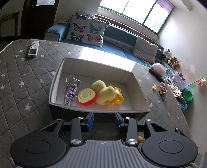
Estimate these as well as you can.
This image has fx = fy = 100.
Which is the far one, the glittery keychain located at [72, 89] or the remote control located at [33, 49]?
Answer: remote control
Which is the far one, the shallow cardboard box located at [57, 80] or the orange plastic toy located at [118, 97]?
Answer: orange plastic toy
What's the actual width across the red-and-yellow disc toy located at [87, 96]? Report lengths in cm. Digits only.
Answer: 5.2
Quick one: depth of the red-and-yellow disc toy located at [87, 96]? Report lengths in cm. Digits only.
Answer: 26.4
